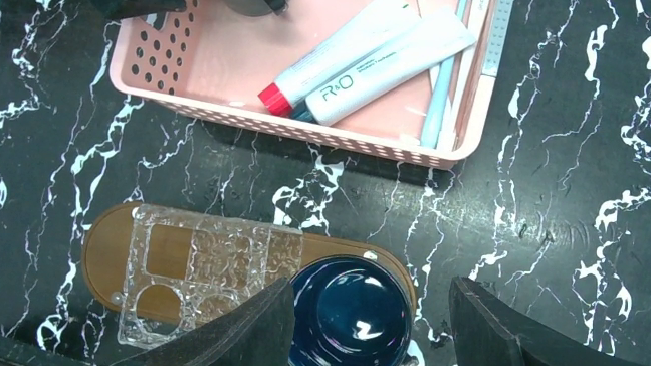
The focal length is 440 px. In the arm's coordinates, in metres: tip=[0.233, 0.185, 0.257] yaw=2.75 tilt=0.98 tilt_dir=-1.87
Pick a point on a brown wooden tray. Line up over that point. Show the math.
Brown wooden tray: pixel (103, 270)
Spot straight below the gripper: (391, 278)
Gap right in the picture ≈ -0.270 m
Gap up in the picture ≈ 0.007 m
Picture right, in the arm's axes = (cos(yaw), sin(yaw)) = (cos(2.75), sin(2.75)) = (-0.924, 0.382)
Picture up, in the arm's axes = (-sin(yaw), cos(yaw)) = (-0.382, -0.924)
Move = gap right × picture right + gap up × picture up = -0.270 × (-0.924, 0.382) + 0.007 × (-0.382, -0.924) = (0.247, -0.110) m
New position = tip + move = (0.233, 0.185) + (0.247, -0.110) = (0.480, 0.075) m
Length of the move = √(0.247² + (-0.110)²) = 0.270 m
Lined up already (within 0.02 m)? 0.270 ≥ 0.02, so no
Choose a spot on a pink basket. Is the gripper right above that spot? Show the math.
Pink basket: pixel (252, 99)
Spot straight below the gripper: (391, 278)
Gap right in the picture ≈ -0.140 m
Gap up in the picture ≈ 0.169 m
Picture right, in the arm's axes = (cos(yaw), sin(yaw)) = (cos(2.75), sin(2.75)) = (-0.924, 0.382)
Picture up, in the arm's axes = (-sin(yaw), cos(yaw)) = (-0.382, -0.924)
Move = gap right × picture right + gap up × picture up = -0.140 × (-0.924, 0.382) + 0.169 × (-0.382, -0.924) = (0.065, -0.210) m
New position = tip + move = (0.233, 0.185) + (0.065, -0.210) = (0.298, -0.025) m
Length of the move = √(0.065² + (-0.210)²) = 0.220 m
Lined up (within 0.02 m)? 0.220 ≥ 0.02, so no
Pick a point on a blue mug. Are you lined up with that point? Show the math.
Blue mug: pixel (353, 321)
Spot straight below the gripper: (391, 278)
Gap right in the picture ≈ -0.037 m
Gap up in the picture ≈ -0.035 m
Picture right, in the arm's axes = (cos(yaw), sin(yaw)) = (cos(2.75), sin(2.75)) = (-0.924, 0.382)
Picture up, in the arm's axes = (-sin(yaw), cos(yaw)) = (-0.382, -0.924)
Move = gap right × picture right + gap up × picture up = -0.037 × (-0.924, 0.382) + (-0.035) × (-0.382, -0.924) = (0.048, 0.018) m
New position = tip + move = (0.233, 0.185) + (0.048, 0.018) = (0.281, 0.203) m
Length of the move = √(0.048² + 0.018²) = 0.051 m
Lined up (within 0.02 m)? 0.051 ≥ 0.02, so no
